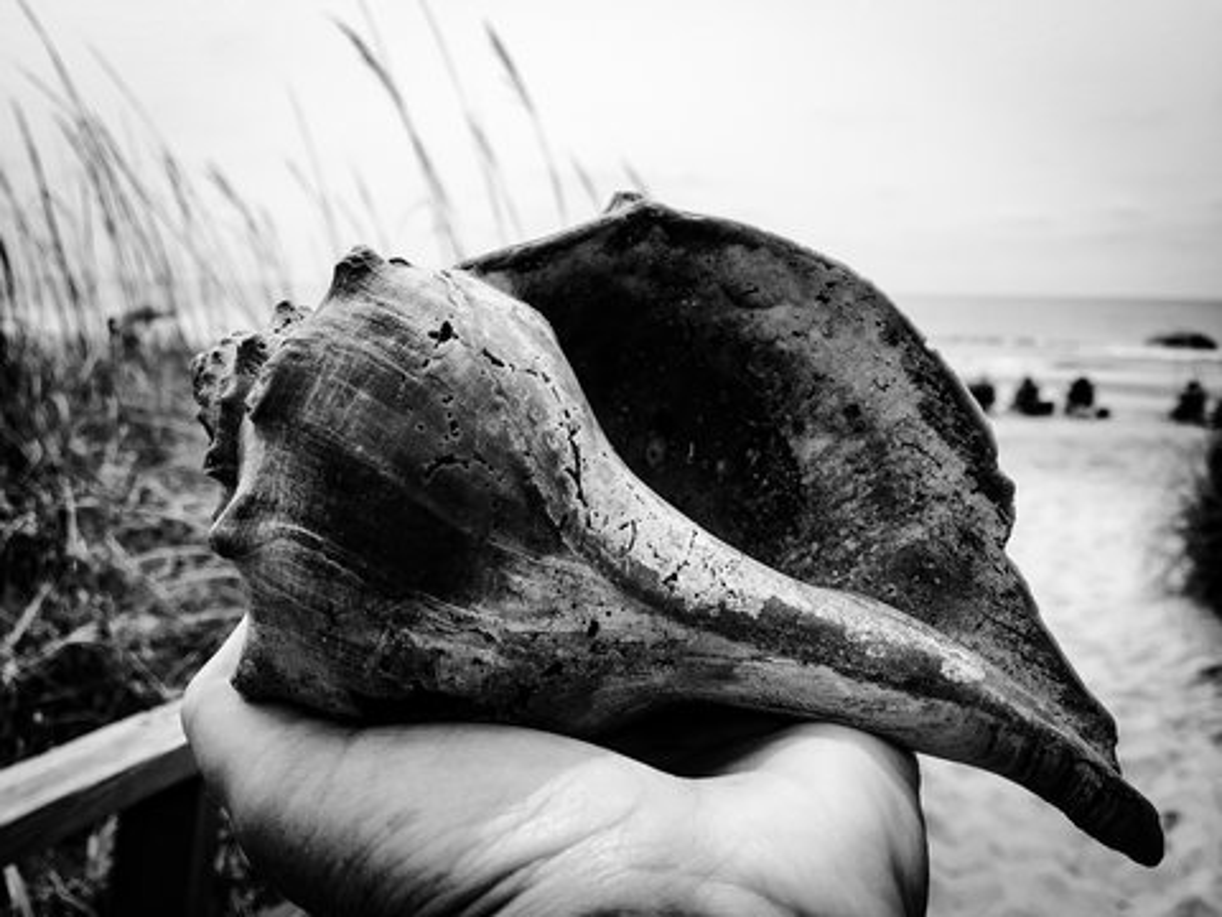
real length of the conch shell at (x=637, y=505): 17.0 centimetres.
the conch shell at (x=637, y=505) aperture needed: 9.3 centimetres.
